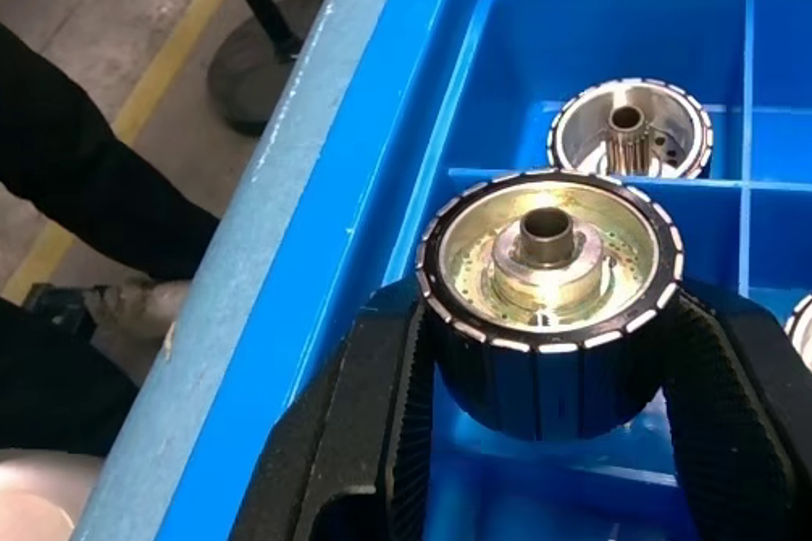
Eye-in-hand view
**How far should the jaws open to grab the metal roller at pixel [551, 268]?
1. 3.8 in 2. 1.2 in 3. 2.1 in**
2.

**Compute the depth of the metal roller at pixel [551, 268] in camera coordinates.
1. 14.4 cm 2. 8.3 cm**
2.

